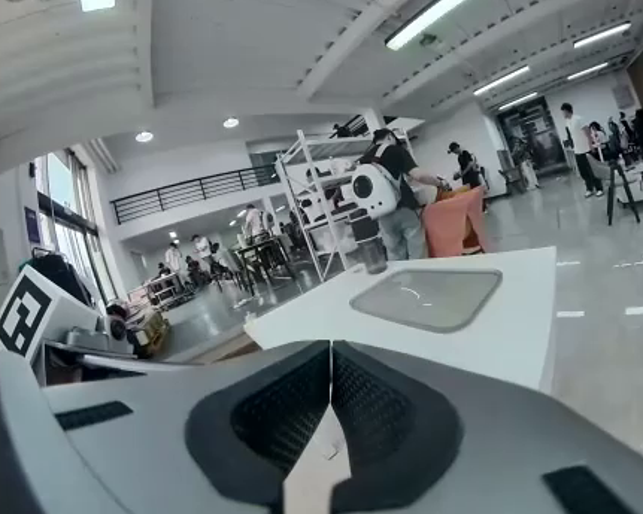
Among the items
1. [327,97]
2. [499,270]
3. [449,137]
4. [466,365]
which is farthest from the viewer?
[449,137]

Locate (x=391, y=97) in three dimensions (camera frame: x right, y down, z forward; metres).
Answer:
(1.299, -2.969, 3.475)

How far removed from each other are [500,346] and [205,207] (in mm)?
5946

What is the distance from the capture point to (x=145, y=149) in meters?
4.731

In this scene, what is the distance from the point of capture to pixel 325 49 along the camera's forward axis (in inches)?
77.75

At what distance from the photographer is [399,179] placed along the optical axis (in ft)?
5.183

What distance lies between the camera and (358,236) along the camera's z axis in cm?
82.4

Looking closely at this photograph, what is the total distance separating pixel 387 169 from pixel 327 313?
4.335 feet

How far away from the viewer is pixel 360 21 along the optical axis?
1.504 meters

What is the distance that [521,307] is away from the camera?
0.322m

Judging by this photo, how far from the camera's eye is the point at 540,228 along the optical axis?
216.0 centimetres

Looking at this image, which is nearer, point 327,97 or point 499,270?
point 499,270

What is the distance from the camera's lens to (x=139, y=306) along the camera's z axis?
8.957 feet

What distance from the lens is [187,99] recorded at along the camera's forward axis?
1.928 metres

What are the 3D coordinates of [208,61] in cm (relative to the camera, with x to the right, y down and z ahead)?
(-117.5, -190.7, 164.2)

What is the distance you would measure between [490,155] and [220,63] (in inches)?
216.89

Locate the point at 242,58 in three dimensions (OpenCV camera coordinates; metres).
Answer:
(-0.870, -2.050, 1.784)

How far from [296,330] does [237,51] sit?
8.462 ft

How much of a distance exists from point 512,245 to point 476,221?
1149mm

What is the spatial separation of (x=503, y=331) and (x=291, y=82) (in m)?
3.341

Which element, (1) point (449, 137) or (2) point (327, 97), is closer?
(2) point (327, 97)

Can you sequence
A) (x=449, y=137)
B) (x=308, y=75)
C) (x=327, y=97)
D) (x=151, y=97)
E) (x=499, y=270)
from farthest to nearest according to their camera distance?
1. (x=449, y=137)
2. (x=327, y=97)
3. (x=308, y=75)
4. (x=151, y=97)
5. (x=499, y=270)
